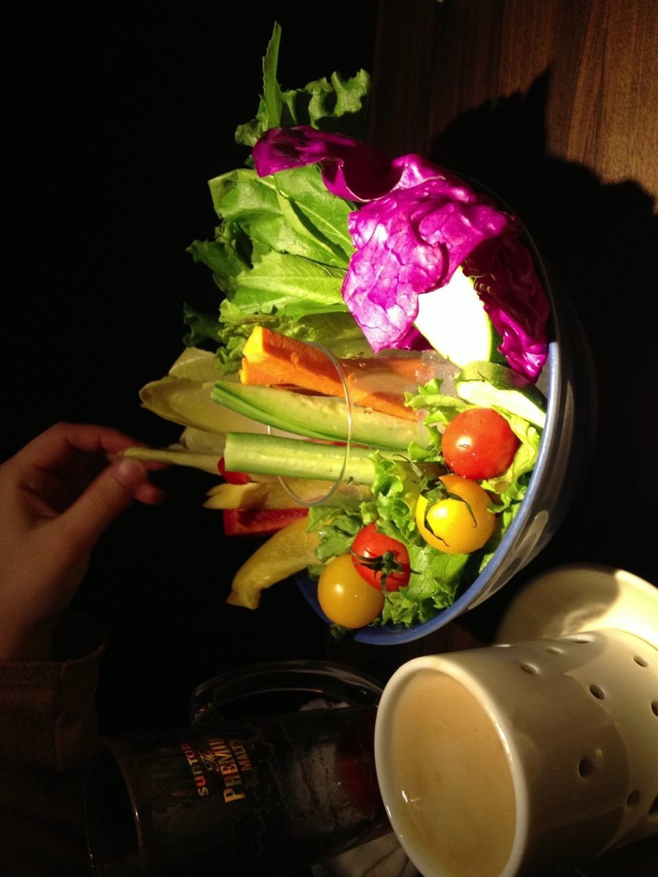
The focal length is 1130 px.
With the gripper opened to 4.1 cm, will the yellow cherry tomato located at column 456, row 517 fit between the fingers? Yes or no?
Yes
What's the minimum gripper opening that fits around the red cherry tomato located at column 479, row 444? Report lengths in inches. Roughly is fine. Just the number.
1
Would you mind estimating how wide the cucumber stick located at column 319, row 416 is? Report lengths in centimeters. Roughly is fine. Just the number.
2
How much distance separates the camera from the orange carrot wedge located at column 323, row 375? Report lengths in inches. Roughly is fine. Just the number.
18
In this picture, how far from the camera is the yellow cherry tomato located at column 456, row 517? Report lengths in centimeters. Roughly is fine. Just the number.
41
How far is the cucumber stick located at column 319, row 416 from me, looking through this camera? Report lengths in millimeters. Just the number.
472
